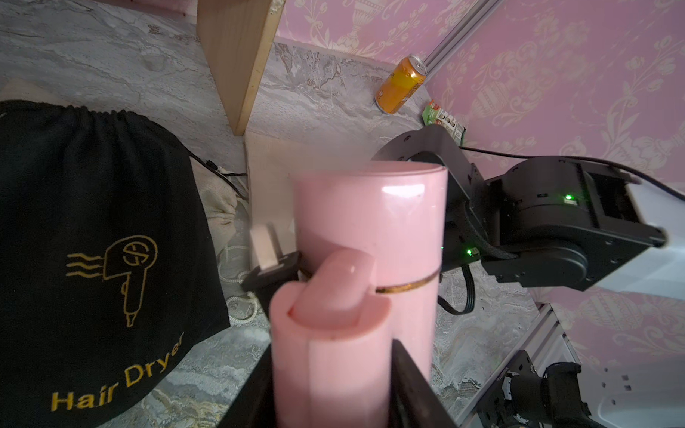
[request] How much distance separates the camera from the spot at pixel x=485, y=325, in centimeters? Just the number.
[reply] 51.7
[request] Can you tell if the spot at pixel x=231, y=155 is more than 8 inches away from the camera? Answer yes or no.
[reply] yes
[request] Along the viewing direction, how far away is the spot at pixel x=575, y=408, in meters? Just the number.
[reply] 0.362
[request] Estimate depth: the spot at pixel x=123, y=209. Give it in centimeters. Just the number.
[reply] 18.1
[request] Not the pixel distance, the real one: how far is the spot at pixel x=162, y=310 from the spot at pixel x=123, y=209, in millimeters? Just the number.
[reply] 79
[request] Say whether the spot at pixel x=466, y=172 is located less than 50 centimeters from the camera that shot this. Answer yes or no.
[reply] yes
